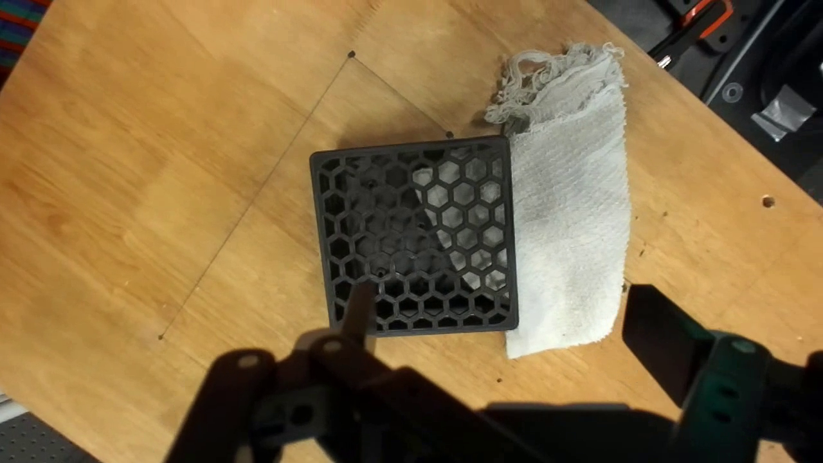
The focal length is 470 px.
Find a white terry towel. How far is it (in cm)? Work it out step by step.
Location: (558, 100)
Endpoints: (550, 54), (577, 344)
Size in pixels = √((577 − 550)² + (344 − 54)²) = 291 px
Physical size ≈ 22.3 cm
Distance = focal length × physical size / size in pixels = 470 × 22.3 / 291 = 36.0 cm
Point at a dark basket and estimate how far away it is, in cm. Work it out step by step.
Location: (413, 200)
Endpoints: (320, 248), (513, 231)
Size in pixels = √((513 − 320)² + (248 − 231)²) = 194 px
Physical size ≈ 13.4 cm
Distance = focal length × physical size / size in pixels = 470 × 13.4 / 194 = 32.5 cm
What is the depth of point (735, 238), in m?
0.391
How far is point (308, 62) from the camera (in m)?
0.385
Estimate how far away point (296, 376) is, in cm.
11.1
